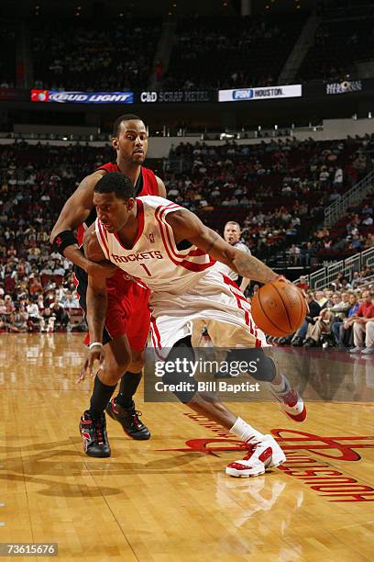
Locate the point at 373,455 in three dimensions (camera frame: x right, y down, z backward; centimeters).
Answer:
(106, 99, -411)

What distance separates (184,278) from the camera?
155 inches

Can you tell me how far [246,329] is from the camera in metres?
3.96

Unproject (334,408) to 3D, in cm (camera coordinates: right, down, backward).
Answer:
(124, 107, -609)

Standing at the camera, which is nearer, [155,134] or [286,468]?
[286,468]

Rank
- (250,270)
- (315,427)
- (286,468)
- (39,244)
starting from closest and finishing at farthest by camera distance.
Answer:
(250,270), (286,468), (315,427), (39,244)

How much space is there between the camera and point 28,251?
70.4ft

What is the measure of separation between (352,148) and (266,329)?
78.8 ft

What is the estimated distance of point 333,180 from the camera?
2495 cm

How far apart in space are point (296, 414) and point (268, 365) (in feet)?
1.40

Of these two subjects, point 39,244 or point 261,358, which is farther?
point 39,244

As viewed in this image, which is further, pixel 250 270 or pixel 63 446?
pixel 63 446

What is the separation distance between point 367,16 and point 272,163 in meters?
7.50

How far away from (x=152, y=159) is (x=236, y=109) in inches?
166

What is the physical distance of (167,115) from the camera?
31.5 metres

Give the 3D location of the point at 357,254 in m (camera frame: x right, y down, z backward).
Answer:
(4.06, -0.62, -17.27)

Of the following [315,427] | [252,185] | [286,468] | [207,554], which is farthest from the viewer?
[252,185]

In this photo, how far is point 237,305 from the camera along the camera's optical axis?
158 inches

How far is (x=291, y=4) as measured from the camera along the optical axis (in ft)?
104

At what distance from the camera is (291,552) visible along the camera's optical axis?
2436 mm

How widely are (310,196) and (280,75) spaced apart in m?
7.73

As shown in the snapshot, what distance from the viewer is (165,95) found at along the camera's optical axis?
2927cm

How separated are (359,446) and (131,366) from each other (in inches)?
58.4
